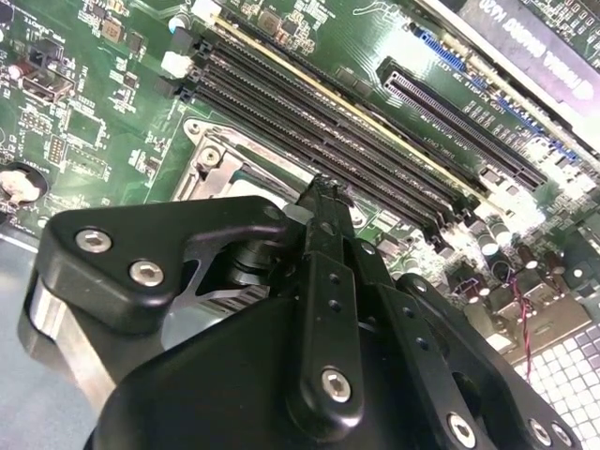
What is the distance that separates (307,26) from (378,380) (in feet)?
0.420

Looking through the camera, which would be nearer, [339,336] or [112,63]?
[339,336]

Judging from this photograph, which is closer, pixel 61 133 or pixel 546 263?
pixel 61 133

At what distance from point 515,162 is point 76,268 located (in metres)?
0.168

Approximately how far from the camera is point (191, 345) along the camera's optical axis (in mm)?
66

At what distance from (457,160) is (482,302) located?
0.097 metres

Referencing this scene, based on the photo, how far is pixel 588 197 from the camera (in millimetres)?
180

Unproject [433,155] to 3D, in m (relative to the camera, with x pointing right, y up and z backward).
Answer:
(0.063, 0.032, -0.173)

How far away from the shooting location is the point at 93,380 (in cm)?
6.5

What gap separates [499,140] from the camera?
0.539 feet

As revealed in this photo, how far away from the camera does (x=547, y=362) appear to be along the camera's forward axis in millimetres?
193

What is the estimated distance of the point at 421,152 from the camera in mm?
171

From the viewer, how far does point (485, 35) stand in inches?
3.15

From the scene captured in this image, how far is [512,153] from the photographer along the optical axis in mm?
161

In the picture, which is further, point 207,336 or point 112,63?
point 112,63

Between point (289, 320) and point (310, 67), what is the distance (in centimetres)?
10.9

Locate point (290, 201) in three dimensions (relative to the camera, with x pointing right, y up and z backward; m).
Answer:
(-0.004, 0.011, -0.187)

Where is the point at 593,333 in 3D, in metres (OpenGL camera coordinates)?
(0.145, -0.054, -0.180)

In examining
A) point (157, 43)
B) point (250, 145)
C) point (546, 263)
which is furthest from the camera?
point (546, 263)

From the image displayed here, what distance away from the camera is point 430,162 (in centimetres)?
17.2

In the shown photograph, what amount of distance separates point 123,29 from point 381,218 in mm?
145

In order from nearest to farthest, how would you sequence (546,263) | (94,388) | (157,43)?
1. (94,388)
2. (157,43)
3. (546,263)
